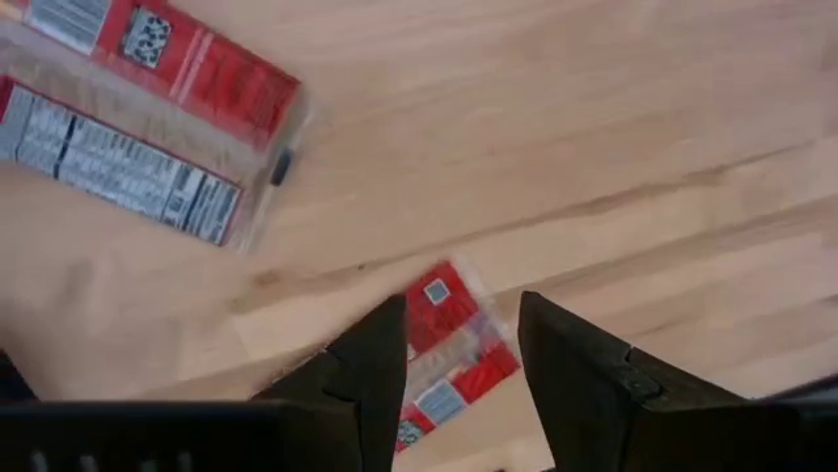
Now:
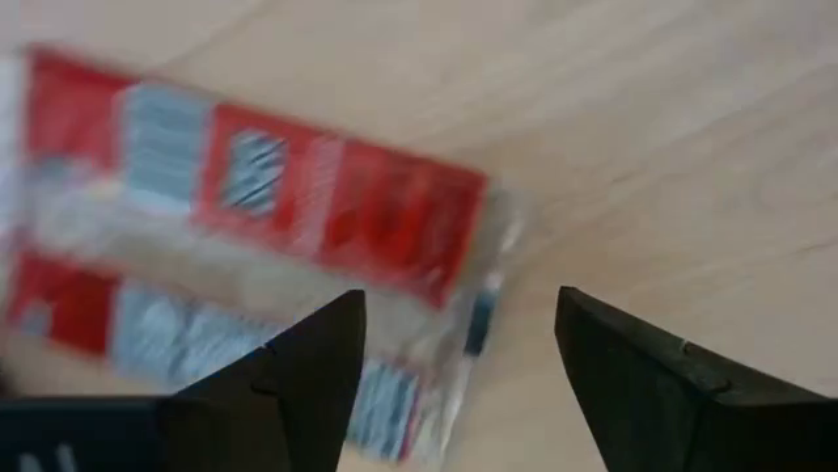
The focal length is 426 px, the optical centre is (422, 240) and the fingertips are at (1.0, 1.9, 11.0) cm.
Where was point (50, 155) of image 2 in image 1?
out of view
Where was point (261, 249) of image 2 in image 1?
[145, 90]
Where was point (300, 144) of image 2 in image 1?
[184, 29]
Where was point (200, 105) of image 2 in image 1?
out of view
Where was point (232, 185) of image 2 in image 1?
[129, 42]
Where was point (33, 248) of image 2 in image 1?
out of view
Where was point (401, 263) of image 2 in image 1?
[242, 121]
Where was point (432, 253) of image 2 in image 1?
[261, 120]
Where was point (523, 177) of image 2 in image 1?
[320, 89]
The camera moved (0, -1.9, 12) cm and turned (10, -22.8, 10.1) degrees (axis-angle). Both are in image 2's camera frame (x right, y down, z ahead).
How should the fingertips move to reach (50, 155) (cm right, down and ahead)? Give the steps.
Match in image 1: out of view, so can't triangulate
Depth by eye ≈ 14.2 cm
Right of the camera ≈ -12.6 cm
Down from the camera ≈ -2.9 cm
Offset = (right, down, depth) - fingertips = (-12.6, -2.9, 14.2) - (1.0, 1.9, 11.0) = (-13.6, -4.8, 3.2) cm
Between the fingers? no
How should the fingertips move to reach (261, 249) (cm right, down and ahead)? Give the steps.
Match in image 1: (145, 90)
Lens distortion: small
With the camera's turn undone = (145, 90) rotated by (-10, 22.8, -10.1) degrees = (338, 214)
Shift in x = 338 - 261 = 77 px
Pixels from centre = 338 - 422 = -84 px
Depth = (focal length * move right - pixels from centre * move ahead) / shift = (426 * 0 - (-84) * 12) / 77 = (0 - (-1008)) / 77 = 1008 / 77 = 13.1 cm
Right of the camera = (x - centre x) * depth / focal length = (261 - 422) * 13.1 / 426 = -5.0 cm
Down from the camera = (y - centre y) * depth / focal length = (249 - 240) * 13.1 / 426 = 0.3 cm
Offset = (right, down, depth) - fingertips = (-5.0, 0.3, 13.1) - (1.0, 1.9, 11.0) = (-6.0, -1.6, 2.1) cm
Between the fingers? no
